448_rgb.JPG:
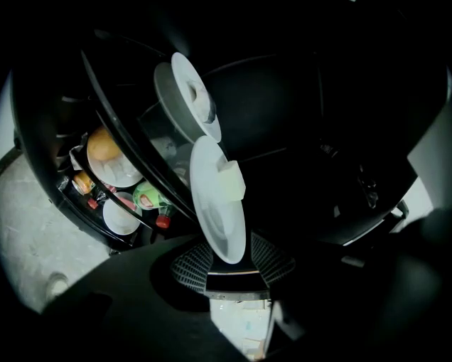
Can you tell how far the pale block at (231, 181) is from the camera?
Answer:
around 0.146 m
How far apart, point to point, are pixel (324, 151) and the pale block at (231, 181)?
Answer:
around 0.270 m
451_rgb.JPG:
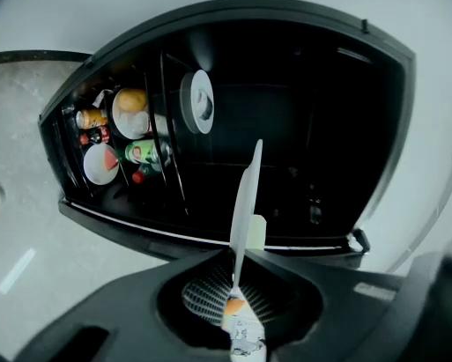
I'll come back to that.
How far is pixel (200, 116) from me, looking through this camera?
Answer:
around 0.286 m
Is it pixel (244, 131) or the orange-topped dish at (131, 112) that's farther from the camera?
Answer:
pixel (244, 131)
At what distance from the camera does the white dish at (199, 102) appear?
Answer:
around 0.271 m
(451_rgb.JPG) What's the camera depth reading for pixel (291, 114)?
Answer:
around 0.365 m
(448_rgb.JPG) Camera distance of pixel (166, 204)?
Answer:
around 0.191 m
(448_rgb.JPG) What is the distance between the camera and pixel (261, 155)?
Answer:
around 0.339 m
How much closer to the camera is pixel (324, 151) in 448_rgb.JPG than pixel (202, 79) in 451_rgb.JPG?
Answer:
0.047 m
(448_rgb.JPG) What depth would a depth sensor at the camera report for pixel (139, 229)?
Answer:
around 0.319 m
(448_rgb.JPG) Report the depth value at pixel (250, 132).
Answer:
around 0.284 m
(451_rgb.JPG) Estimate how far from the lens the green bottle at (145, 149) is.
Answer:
around 0.301 m
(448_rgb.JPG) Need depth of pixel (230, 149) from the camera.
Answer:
around 0.322 m
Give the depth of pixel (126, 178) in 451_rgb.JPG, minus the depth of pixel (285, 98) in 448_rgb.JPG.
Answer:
0.116 m
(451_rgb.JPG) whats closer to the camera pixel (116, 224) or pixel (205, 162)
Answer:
pixel (116, 224)
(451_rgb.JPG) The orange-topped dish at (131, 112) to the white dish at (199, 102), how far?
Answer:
around 0.177 m
